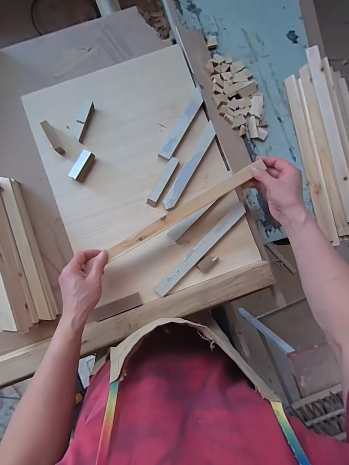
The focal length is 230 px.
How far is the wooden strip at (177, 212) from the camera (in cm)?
50.6
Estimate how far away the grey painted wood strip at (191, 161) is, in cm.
57.5
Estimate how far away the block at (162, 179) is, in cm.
57.2
